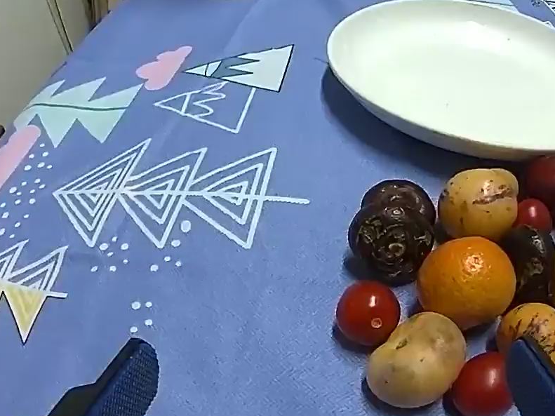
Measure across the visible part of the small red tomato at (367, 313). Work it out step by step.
Real size ≈ 3.0 cm
Endpoints: (350, 339), (386, 285)
Apparent size = √((386 − 350)² + (339 − 285)²) = 65 px
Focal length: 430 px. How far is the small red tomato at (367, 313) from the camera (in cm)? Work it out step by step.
Distance = focal length × real size ÷ apparent size = 430 × 3.0 ÷ 65 = 19.8 cm
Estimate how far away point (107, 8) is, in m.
1.381
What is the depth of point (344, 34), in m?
0.364
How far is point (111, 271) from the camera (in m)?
0.236
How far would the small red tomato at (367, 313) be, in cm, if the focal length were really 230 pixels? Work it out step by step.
Distance = focal length × real size ÷ apparent size = 230 × 3.0 ÷ 65 = 10.6 cm
